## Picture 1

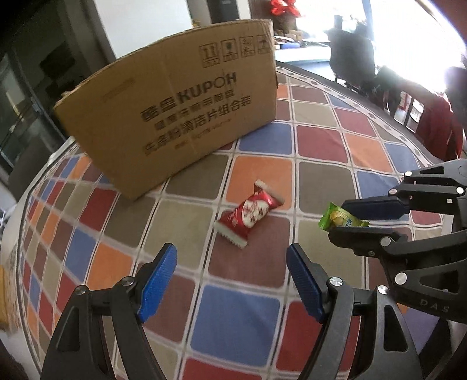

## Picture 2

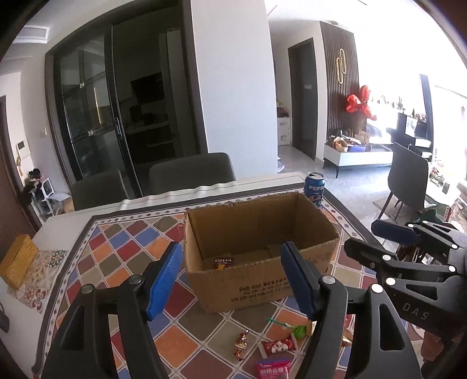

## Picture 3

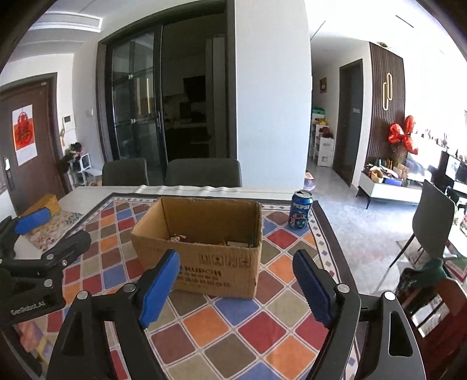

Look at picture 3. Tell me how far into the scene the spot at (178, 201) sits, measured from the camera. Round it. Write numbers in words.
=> Forty centimetres
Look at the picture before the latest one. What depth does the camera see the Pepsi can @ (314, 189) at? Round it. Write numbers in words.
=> Forty-nine centimetres
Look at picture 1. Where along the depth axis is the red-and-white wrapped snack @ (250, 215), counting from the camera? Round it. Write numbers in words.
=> Fifteen centimetres
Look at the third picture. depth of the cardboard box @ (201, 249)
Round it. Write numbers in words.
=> Twenty-six centimetres
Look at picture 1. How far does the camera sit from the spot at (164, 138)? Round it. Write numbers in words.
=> Seventeen centimetres
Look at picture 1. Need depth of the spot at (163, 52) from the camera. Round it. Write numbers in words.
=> Ten centimetres
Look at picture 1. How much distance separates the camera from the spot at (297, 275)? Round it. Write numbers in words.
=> Nine centimetres
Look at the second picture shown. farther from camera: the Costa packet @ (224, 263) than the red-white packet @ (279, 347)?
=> Yes
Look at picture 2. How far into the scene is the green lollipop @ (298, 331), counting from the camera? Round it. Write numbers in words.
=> Twenty-two centimetres
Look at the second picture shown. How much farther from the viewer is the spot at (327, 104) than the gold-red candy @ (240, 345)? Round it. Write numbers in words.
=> One hundred seventy-eight centimetres
